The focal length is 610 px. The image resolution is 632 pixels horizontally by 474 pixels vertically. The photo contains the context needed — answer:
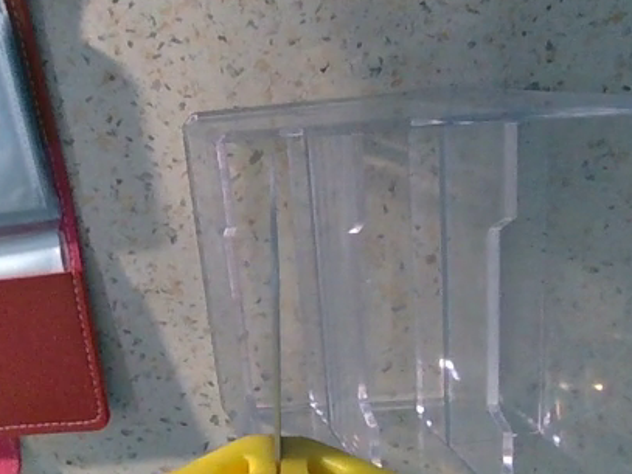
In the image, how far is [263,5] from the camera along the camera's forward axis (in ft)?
0.589

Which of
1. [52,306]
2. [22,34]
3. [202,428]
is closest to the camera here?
[22,34]

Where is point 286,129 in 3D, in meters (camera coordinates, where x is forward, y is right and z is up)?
(0.189, -0.009, 0.033)

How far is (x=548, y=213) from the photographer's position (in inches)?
7.76

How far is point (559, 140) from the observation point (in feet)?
0.625

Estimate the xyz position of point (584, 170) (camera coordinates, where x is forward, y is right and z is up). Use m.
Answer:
(0.193, 0.083, 0.021)

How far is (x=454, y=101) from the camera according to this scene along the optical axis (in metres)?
0.187

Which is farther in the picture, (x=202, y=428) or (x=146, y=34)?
(x=202, y=428)

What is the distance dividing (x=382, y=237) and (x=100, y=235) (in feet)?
0.308

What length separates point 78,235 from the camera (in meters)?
0.199

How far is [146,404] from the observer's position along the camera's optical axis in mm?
218

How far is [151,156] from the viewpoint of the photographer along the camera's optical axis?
19.2cm

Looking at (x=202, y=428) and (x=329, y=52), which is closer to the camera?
(x=329, y=52)

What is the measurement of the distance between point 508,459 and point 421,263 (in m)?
0.080

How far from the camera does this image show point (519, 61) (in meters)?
0.184

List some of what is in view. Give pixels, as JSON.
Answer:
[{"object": "clear plastic box", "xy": [440, 313]}]

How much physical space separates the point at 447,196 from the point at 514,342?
5.7 cm
